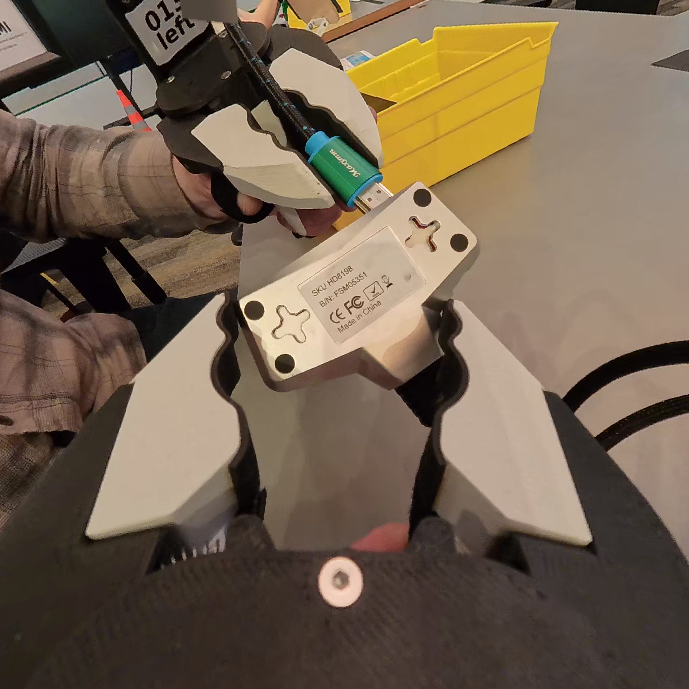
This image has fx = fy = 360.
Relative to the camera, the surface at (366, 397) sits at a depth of 258mm.
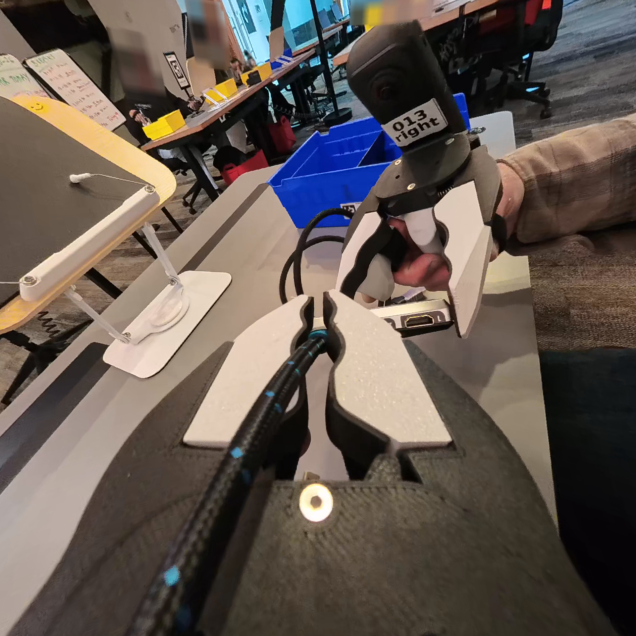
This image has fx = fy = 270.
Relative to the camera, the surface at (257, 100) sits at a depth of 2503mm.
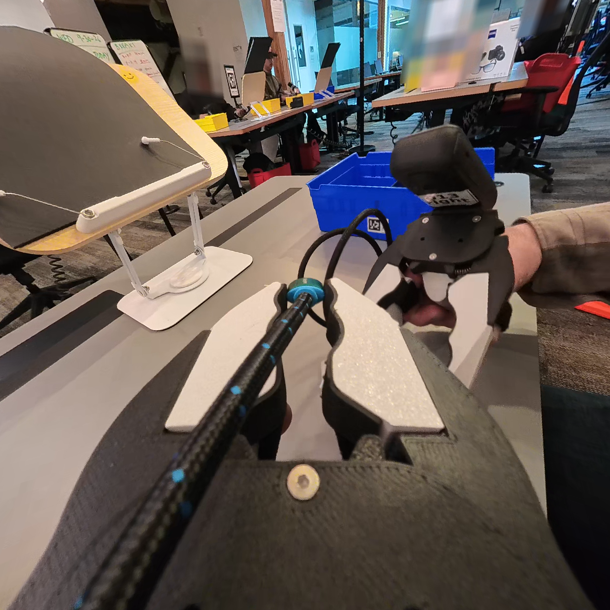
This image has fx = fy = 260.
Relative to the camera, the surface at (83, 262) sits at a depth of 2409mm.
